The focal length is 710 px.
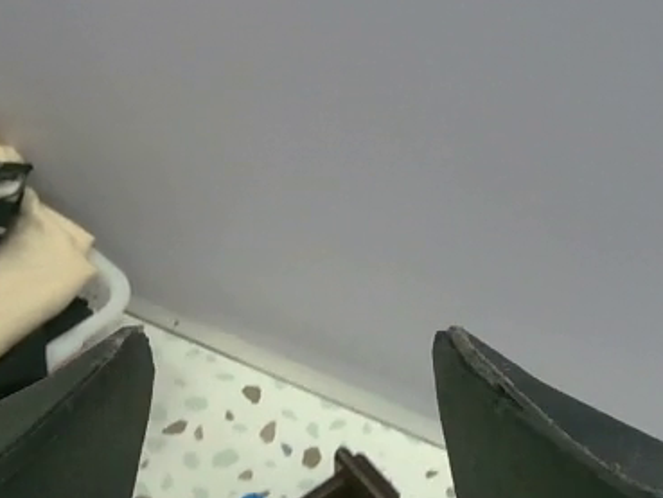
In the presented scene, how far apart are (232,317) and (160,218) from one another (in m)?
0.112

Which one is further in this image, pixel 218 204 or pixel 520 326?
pixel 218 204

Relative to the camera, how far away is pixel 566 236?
443mm

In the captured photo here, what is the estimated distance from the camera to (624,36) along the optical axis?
36.2cm

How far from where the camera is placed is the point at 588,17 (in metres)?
0.364

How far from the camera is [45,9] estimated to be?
0.531 metres

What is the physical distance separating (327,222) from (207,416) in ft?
0.618

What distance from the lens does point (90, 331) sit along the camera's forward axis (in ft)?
1.617

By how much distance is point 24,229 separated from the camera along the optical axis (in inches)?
21.43

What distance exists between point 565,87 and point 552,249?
0.109 metres

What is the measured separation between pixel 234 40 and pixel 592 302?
290mm

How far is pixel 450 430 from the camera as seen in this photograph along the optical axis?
14.0 centimetres

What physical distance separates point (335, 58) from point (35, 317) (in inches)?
10.74

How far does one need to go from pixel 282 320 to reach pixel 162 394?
0.391 feet

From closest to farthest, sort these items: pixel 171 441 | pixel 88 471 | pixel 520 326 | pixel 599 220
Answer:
pixel 88 471, pixel 599 220, pixel 520 326, pixel 171 441

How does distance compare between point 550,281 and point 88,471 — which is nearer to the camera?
point 88,471

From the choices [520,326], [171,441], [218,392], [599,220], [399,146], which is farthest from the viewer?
[218,392]

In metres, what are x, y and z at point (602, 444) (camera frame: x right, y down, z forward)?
(0.033, 0.024, 0.087)

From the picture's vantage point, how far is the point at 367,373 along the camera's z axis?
60.3cm

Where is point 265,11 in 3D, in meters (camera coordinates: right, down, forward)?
(-0.042, -0.149, 0.446)

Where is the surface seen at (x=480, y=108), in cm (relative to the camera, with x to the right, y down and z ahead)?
(8.7, -8.2, 42.0)

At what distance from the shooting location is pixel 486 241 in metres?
0.471

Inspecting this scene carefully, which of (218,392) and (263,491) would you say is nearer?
(263,491)
